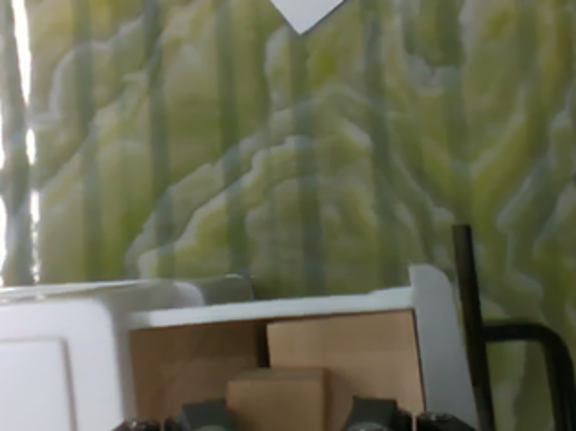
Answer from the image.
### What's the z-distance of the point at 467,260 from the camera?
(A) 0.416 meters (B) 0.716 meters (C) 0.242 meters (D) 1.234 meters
(A)

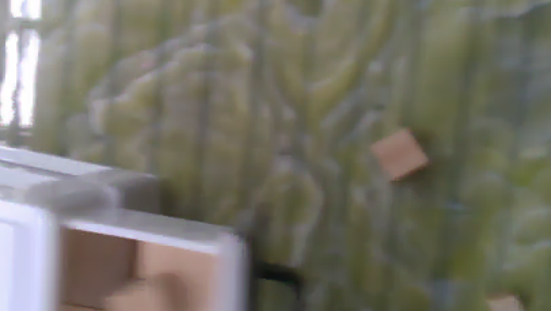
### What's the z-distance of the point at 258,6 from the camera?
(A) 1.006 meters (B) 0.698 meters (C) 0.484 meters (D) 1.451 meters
(C)

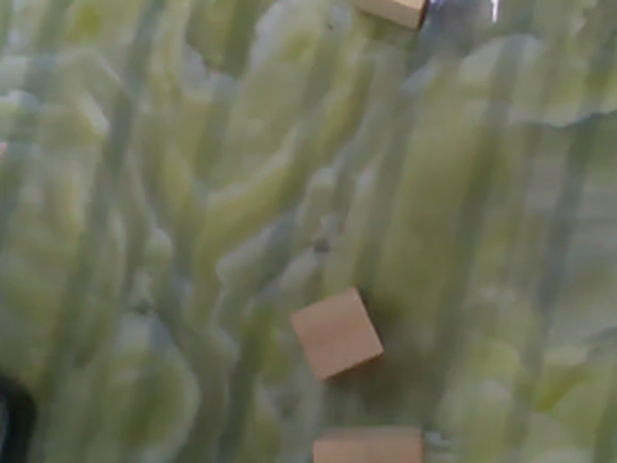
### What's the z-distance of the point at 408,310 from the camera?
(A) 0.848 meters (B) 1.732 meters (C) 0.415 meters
(C)

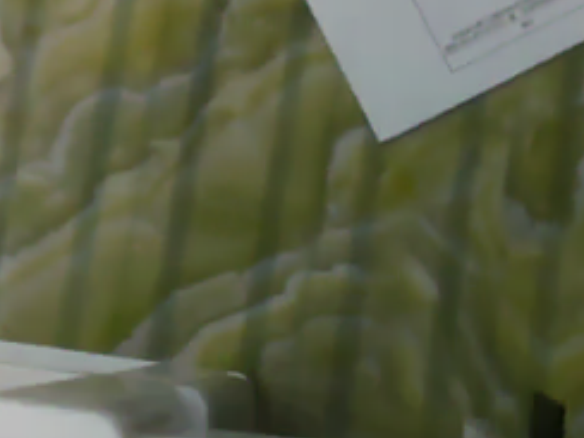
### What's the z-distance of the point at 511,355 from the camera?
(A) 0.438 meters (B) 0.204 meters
(A)

